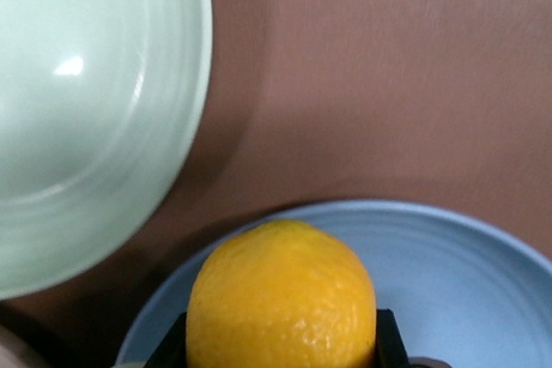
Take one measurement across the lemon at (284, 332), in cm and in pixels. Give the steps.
Actual size: about 5.4 cm
Edge pixels: (186, 332), (375, 332)
Size in the image = 375 - 186 = 189 px
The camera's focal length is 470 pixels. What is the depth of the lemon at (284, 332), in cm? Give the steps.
Depth = focal length * actual size / size in the image = 470 * 5.4 / 189 = 13.4 cm
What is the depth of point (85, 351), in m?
0.20
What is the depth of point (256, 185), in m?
0.18
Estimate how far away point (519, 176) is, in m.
0.17
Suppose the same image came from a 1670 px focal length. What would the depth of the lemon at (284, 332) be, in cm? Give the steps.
Depth = focal length * actual size / size in the image = 1670 * 5.4 / 189 = 47.7 cm
